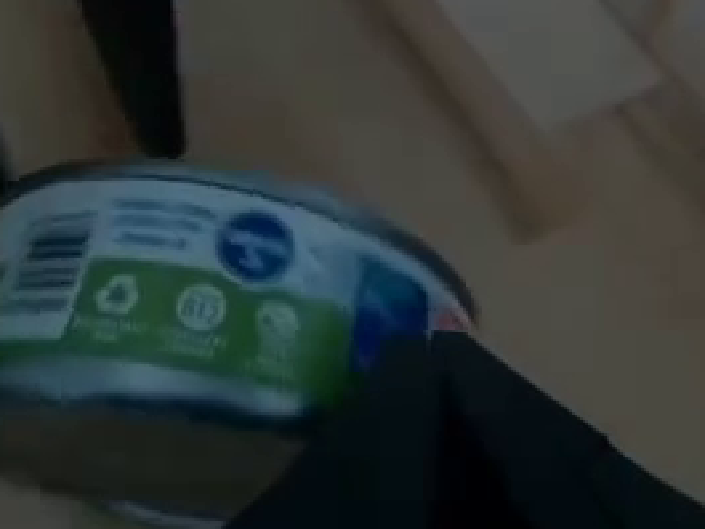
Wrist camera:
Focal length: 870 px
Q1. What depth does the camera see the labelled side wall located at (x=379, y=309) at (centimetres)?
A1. 11.6 centimetres

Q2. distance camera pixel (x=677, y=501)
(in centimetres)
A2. 6.5 centimetres

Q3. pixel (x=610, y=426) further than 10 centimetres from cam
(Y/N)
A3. Y

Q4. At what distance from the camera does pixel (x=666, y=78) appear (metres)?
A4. 0.236 metres

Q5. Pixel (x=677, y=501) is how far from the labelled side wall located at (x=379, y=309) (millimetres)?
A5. 56 millimetres

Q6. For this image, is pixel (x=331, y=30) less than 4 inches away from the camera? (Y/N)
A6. N

